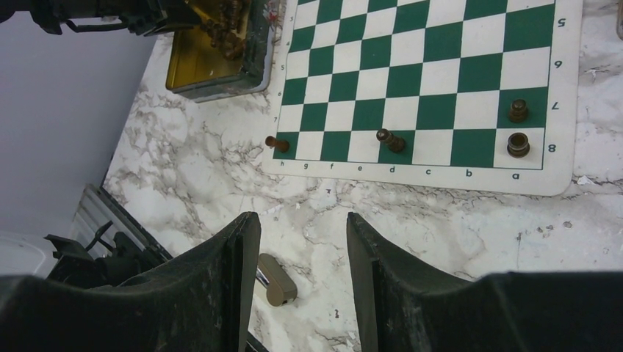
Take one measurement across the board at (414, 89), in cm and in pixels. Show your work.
True size ~ 34.3 cm
Opposite edges: (271, 81), (576, 98)
Size in pixels = sqrt((576 - 271)**2 + (98 - 81)**2) = 305 px
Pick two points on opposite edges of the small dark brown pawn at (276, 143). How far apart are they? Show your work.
True size ~ 3.4 cm
Opposite edges: (265, 140), (289, 148)
Size in pixels = sqrt((289 - 265)**2 + (148 - 140)**2) = 25 px
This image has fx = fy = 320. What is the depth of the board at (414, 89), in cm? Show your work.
Depth = focal length * true size / size in pixels = 320 * 34.3 / 305 = 36.0 cm
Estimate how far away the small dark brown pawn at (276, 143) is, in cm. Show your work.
Depth = focal length * true size / size in pixels = 320 * 3.4 / 25 = 43.5 cm
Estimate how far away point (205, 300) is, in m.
0.08
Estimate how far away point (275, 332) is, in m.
0.39
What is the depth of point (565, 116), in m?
0.26
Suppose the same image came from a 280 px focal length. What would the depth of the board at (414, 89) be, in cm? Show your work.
Depth = focal length * true size / size in pixels = 280 * 34.3 / 305 = 31.5 cm
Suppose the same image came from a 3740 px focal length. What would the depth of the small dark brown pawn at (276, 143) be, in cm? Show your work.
Depth = focal length * true size / size in pixels = 3740 * 3.4 / 25 = 508.6 cm
